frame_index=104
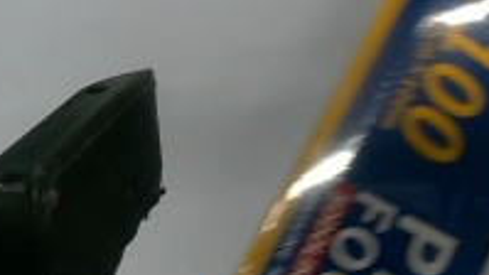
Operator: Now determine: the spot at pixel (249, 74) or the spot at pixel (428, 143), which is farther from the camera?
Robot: the spot at pixel (249, 74)
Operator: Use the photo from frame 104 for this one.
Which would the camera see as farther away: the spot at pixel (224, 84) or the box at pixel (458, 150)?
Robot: That would be the spot at pixel (224, 84).
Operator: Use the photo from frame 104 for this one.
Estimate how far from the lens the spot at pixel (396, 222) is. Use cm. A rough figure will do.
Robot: Roughly 13 cm from the viewpoint.
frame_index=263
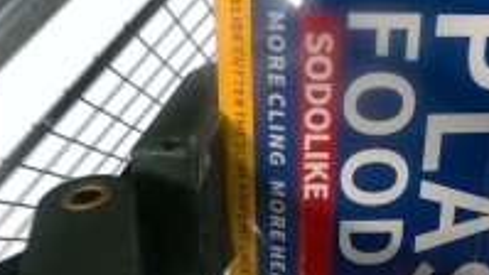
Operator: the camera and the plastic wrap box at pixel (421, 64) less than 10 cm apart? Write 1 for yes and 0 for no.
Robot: 1
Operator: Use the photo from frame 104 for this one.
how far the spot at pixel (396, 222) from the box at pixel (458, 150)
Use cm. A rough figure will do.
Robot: Straight line: 2 cm.
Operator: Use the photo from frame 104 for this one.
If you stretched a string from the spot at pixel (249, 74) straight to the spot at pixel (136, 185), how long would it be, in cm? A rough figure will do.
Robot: About 12 cm apart.
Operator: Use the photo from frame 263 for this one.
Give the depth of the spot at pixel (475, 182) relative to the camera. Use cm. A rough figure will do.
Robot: The spot at pixel (475, 182) sits about 7 cm away.
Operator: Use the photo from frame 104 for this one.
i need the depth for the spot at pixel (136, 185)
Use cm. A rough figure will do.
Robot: About 9 cm.
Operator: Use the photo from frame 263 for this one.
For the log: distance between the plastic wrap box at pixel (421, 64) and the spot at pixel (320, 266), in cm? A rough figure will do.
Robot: They're about 3 cm apart.
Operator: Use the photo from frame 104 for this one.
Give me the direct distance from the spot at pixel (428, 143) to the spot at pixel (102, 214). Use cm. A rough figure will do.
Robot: I get 8 cm.
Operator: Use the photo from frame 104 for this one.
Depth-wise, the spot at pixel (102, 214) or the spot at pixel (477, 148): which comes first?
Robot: Pretty sure it's the spot at pixel (102, 214).
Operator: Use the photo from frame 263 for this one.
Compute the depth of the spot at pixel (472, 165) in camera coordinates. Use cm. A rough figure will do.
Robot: Maybe 7 cm.
